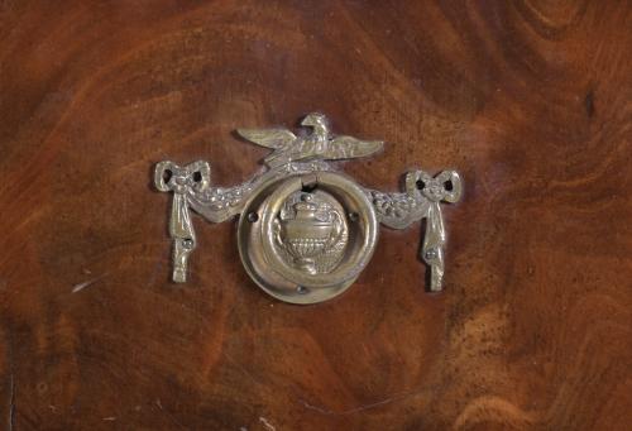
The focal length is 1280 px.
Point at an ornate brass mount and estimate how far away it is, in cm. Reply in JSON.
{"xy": [306, 212], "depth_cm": 43.8}
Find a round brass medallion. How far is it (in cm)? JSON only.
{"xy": [307, 235], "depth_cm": 43.7}
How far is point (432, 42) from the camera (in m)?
0.453
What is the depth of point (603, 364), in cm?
45.9
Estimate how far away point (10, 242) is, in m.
0.438
